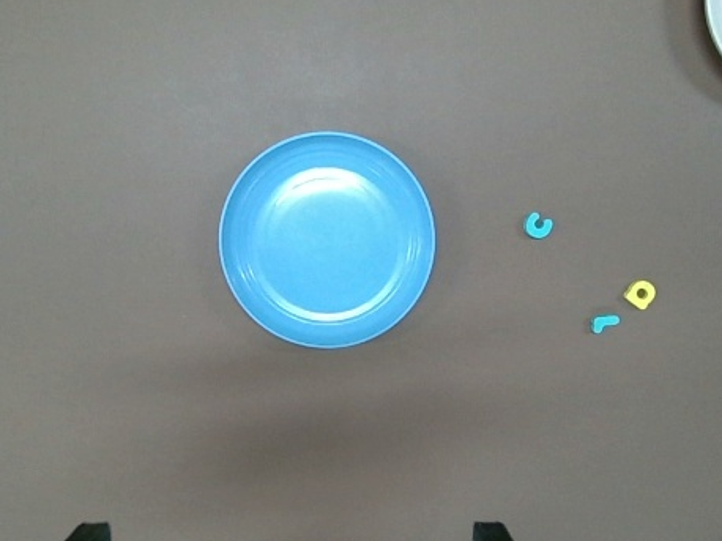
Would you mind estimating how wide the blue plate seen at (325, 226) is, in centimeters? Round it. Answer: about 20 cm
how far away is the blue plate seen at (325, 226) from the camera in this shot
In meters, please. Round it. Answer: about 0.57 m
